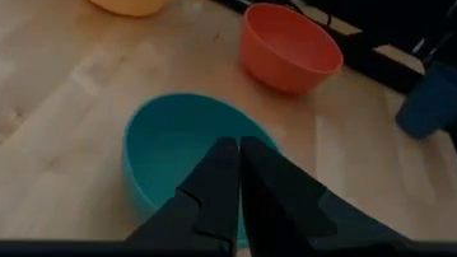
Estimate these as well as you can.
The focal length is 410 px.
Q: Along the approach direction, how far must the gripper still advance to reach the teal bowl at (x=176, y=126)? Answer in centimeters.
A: 25.8 centimeters
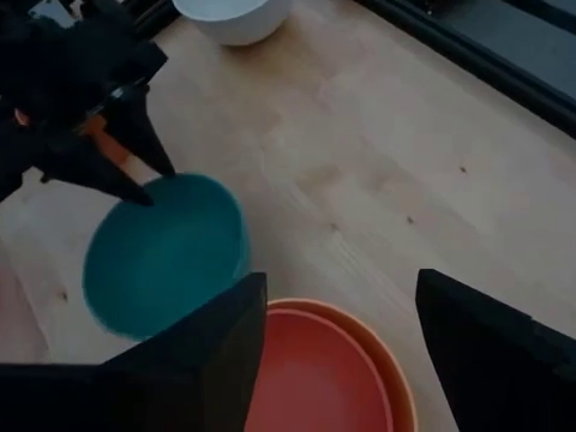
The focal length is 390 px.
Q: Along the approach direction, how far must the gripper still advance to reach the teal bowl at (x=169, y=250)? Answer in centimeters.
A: 23.8 centimeters
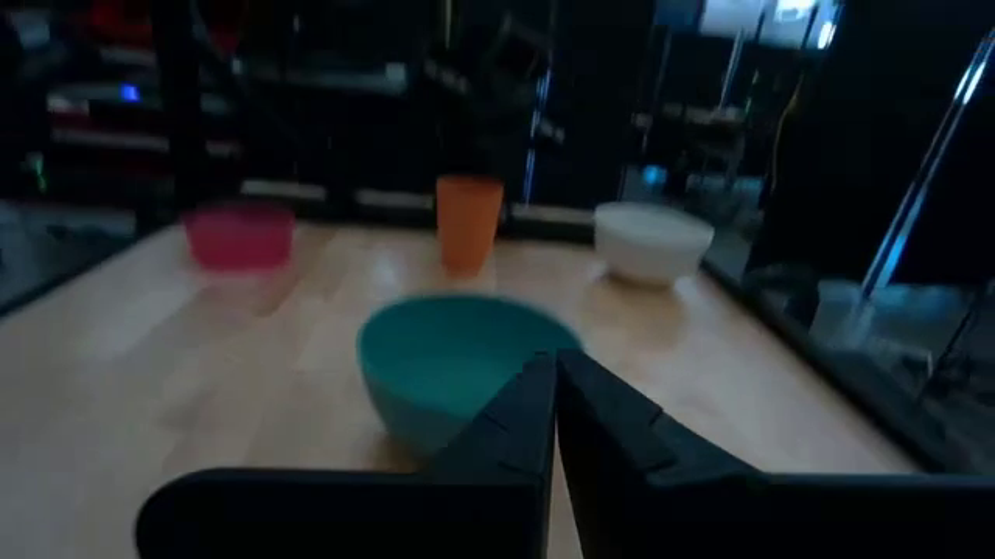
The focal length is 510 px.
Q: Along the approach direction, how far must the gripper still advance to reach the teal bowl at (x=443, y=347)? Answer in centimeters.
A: 22.4 centimeters
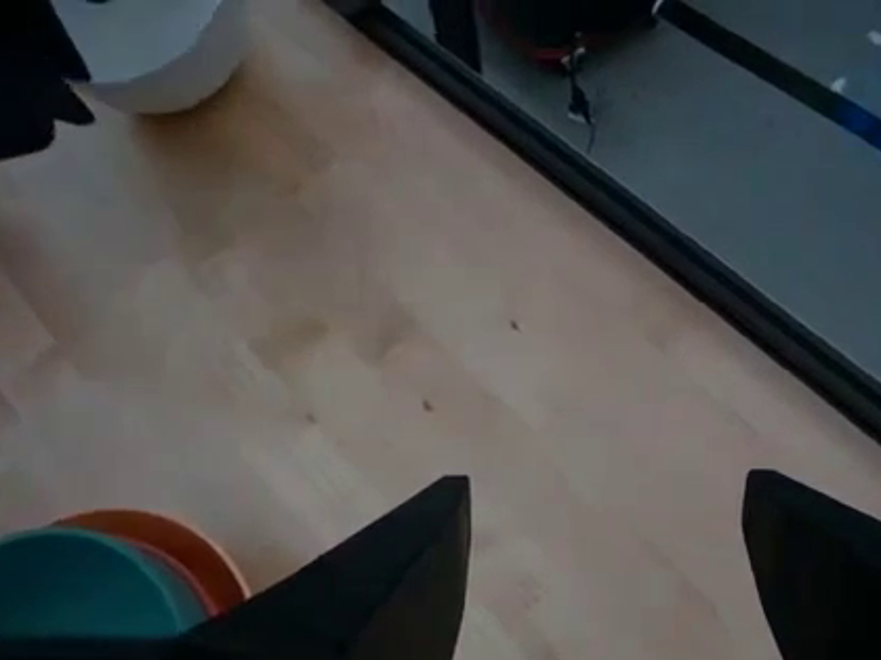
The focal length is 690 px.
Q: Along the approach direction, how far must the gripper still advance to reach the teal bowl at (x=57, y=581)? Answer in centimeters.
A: 16.9 centimeters
